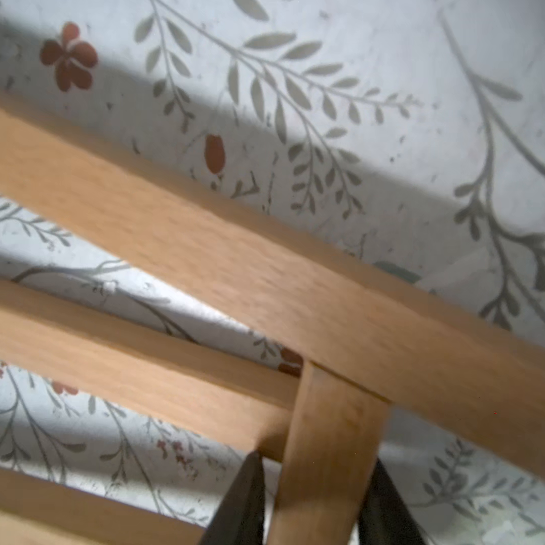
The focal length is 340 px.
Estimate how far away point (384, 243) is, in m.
0.090
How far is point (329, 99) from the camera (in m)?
0.084
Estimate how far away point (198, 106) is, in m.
0.090
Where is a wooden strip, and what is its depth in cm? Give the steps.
Location: (336, 462)
Endpoints: (282, 467), (366, 488)
Size in the image = √((366 - 282)² + (488 - 467)²) = 87 px
True size ≈ 2.1 cm
Depth = focal length × true size / size in the image = 340 × 2.1 / 87 = 8.2 cm
